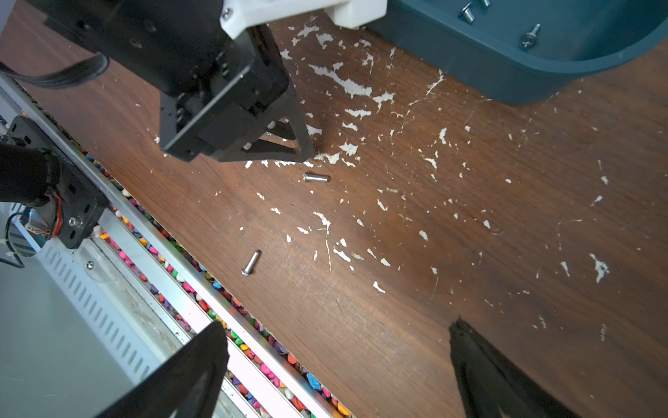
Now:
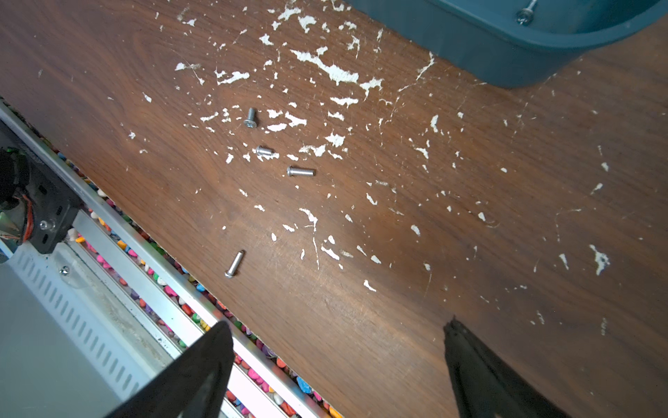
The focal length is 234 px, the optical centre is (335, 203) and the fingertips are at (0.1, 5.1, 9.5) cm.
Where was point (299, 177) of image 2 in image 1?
[314, 183]
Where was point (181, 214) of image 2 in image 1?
[201, 215]
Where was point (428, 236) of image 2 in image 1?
[436, 241]
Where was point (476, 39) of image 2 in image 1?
[483, 61]
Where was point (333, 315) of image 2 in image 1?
[343, 314]
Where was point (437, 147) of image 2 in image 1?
[445, 158]
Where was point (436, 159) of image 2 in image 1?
[444, 169]
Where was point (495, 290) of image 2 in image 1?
[499, 294]
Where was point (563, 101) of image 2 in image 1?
[565, 118]
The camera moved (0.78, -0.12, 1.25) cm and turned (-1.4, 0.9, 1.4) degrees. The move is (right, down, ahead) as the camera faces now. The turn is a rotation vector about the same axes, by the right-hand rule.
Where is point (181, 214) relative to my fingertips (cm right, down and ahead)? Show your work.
In image 1: (201, 215)
Lens distortion: small
Corrected for the turn = (201, 215) rotated by (1.4, -0.9, -1.4) degrees = (196, 213)
Disparity in x = 196 - 181 = 15 px
Pixels from centre = 196 - 335 = -139 px
Depth = (focal length · move right - pixels from centre · move ahead) / disparity = (234 · 0.78 - (-139) · 1.25) / 15 = (182.52 - (-173.75)) / 15 = 356.27 / 15 = 23.8 cm
Right of the camera = (x - centre x) · depth / focal length = (181 - 335) · 23.8 / 234 = -15.7 cm
Down from the camera = (y - centre y) · depth / focal length = (214 - 203) · 23.8 / 234 = 1.1 cm
From the fingertips = (right, down, depth) - fingertips = (-15.7, 1.1, 23.8) - (0.1, 5.1, 9.5) = (-15.8, -4.0, 14.3) cm
Is that point where the fingertips would close? no
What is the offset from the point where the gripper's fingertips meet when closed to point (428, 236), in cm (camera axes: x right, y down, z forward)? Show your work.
In image 1: (436, 241)
Lens distortion: small
Corrected for the turn = (436, 241) rotated by (1.4, -0.9, -1.4) degrees = (432, 233)
Disparity in x = 432 - 428 = 4 px, too small to triangulate
Depth by eye ≈ 18.1 cm
Right of the camera ≈ 7.2 cm
Down from the camera ≈ 2.4 cm
From the fingertips = (right, down, depth) - fingertips = (7.2, 2.4, 18.1) - (0.1, 5.1, 9.5) = (7.1, -2.7, 8.6) cm
Is that point where the fingertips would close? no
